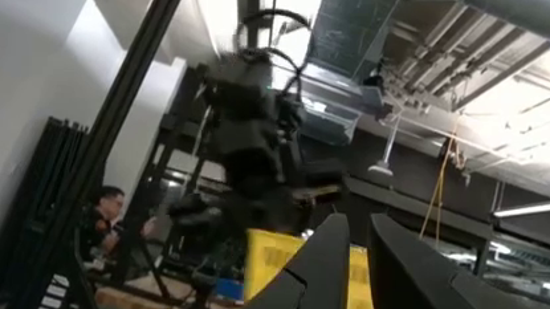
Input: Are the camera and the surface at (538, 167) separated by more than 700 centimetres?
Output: nope
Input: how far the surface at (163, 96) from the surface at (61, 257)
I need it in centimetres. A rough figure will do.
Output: The distance is about 336 centimetres.
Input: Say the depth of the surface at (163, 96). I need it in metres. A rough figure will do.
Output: The camera is 3.95 metres from the surface at (163, 96).
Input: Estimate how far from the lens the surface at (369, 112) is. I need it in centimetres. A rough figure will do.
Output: Roughly 368 centimetres.
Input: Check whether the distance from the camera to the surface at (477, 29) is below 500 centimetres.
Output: yep
